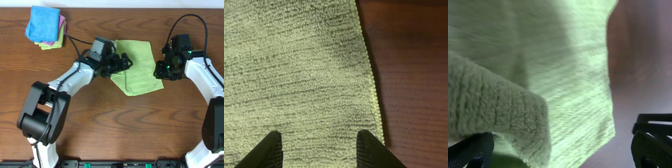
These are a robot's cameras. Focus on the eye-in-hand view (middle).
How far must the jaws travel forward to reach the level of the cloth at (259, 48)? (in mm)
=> 74
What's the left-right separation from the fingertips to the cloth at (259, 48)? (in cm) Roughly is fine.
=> left 4
